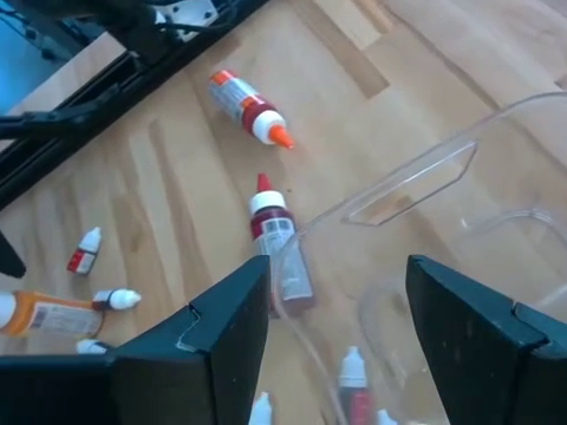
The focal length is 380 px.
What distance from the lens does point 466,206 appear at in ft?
0.855

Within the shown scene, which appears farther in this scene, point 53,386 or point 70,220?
point 70,220

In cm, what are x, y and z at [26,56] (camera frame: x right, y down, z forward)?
(-135.3, -82.8, 211.0)

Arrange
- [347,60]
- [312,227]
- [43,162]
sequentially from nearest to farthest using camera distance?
[312,227] → [347,60] → [43,162]

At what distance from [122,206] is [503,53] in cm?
39.0

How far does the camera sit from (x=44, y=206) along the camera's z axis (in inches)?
19.27

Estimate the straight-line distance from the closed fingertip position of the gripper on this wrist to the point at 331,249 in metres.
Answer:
0.189

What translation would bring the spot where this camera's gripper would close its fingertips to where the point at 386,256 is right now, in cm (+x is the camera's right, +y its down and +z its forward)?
(5.7, 1.4, 16.6)

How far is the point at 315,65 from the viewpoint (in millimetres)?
373

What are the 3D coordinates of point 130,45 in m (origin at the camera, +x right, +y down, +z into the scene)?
(-0.168, -0.185, 0.434)

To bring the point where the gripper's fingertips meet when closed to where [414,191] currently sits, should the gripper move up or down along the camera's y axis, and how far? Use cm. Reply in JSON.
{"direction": "up", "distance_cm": 3.4}

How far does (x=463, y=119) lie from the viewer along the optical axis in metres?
0.284

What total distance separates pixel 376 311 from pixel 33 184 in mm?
474

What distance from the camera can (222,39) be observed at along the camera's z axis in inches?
17.94

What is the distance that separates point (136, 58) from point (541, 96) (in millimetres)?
426

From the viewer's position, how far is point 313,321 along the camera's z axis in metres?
0.282

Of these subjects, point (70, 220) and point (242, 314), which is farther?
point (70, 220)

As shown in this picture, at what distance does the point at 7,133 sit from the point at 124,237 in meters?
0.189

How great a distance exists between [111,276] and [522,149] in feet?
1.247

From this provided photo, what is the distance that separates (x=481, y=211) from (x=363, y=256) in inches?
3.48

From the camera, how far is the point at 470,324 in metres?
0.072

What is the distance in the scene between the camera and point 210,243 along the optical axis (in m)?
0.351

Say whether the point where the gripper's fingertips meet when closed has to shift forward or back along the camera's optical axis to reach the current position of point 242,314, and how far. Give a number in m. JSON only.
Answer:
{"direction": "back", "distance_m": 0.033}

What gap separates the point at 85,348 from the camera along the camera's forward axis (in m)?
0.351

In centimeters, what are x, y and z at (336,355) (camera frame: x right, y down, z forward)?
(3.7, 10.0, 26.6)

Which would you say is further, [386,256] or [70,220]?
[70,220]

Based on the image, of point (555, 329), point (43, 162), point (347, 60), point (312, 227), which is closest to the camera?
point (555, 329)
